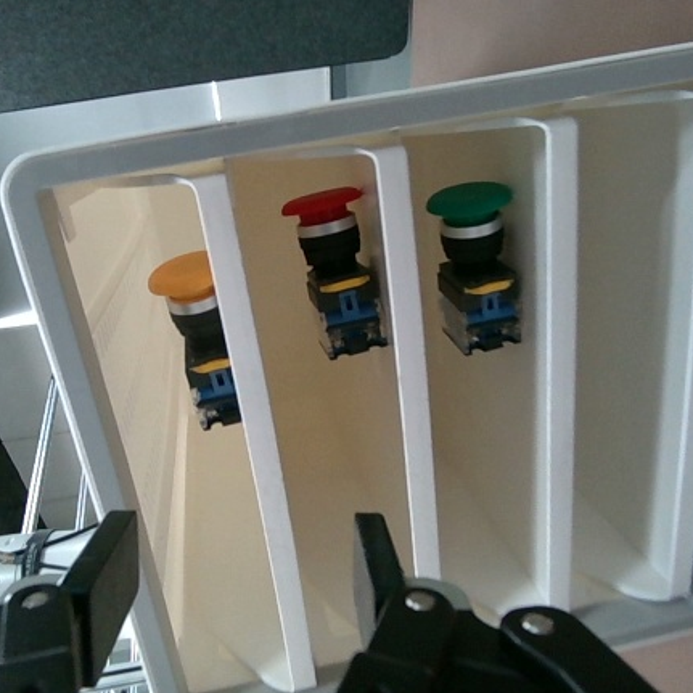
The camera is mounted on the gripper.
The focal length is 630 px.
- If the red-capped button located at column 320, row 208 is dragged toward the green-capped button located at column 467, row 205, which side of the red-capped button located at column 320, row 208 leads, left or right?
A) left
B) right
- B
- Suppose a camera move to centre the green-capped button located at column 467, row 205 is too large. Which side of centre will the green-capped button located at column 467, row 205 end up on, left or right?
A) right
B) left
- B
